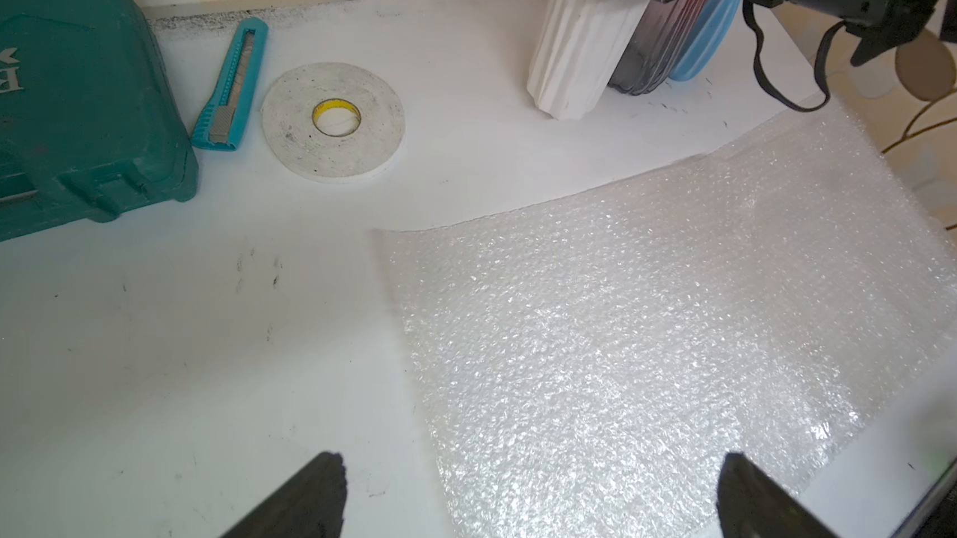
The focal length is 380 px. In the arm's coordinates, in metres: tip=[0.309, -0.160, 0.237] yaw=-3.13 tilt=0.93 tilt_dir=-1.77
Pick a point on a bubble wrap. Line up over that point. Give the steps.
Bubble wrap: pixel (654, 322)
Going straight down, the gripper lands at: (455, 452)
Error right in the image ~ 0.184 m
Error up in the image ~ 0.106 m
Image right, in the arm's axes = (cos(yaw), sin(yaw)) = (cos(-3.13), sin(-3.13)) = (-1.000, -0.012)
Image up, in the arm's axes = (-sin(yaw), cos(yaw)) = (0.012, -1.000)
Move = error right * image right + error up * image up = 0.184 * (-1.000, -0.012) + 0.106 * (0.012, -1.000) = (-0.183, -0.108) m
Goal = tip + move = (0.309, -0.160) + (-0.183, -0.108) = (0.126, -0.268) m
Distance to move = sqrt((-0.183)**2 + (-0.108)**2) = 0.212 m
Lined up before moving (within 0.02 m)? 0.212 >= 0.02, so no
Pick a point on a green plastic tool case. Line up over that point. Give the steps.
Green plastic tool case: pixel (93, 154)
Going straight down, the gripper lands at: (455, 452)
Error right in the image ~ -0.256 m
Error up in the image ~ 0.170 m
Image right, in the arm's axes = (cos(yaw), sin(yaw)) = (cos(-3.13), sin(-3.13)) = (-1.000, -0.012)
Image up, in the arm's axes = (-sin(yaw), cos(yaw)) = (0.012, -1.000)
Move = error right * image right + error up * image up = -0.256 * (-1.000, -0.012) + 0.170 * (0.012, -1.000) = (0.258, -0.167) m
Goal = tip + move = (0.309, -0.160) + (0.258, -0.167) = (0.567, -0.327) m
Distance to move = sqrt(0.258**2 + (-0.167)**2) = 0.307 m
Lined up before moving (within 0.02 m)? 0.307 >= 0.02, so no
